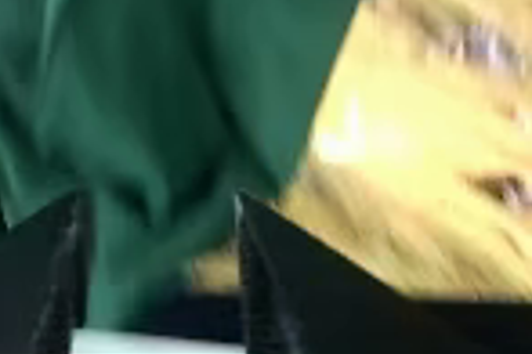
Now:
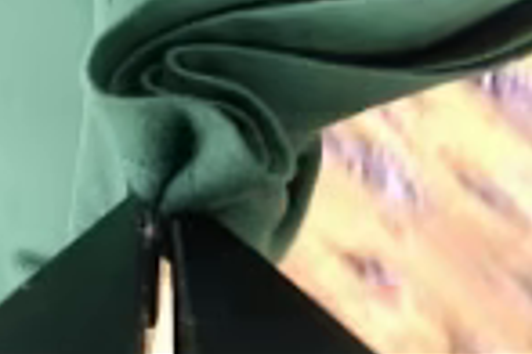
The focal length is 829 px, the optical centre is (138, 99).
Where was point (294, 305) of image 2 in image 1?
on the gripper
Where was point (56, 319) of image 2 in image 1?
on the gripper
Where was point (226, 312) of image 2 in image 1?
on the gripper
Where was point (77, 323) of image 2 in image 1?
on the gripper
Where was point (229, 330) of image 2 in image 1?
on the gripper
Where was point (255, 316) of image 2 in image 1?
on the gripper
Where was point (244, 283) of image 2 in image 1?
on the gripper
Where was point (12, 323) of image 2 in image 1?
on the gripper
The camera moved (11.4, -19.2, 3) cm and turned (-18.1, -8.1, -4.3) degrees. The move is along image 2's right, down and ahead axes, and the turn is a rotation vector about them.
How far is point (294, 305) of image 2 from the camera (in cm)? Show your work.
In image 1: it moves with the camera, so can't triangulate
Depth by eye: about 13.5 cm
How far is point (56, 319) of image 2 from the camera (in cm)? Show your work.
In image 1: it moves with the camera, so can't triangulate
Depth by eye: about 13.0 cm
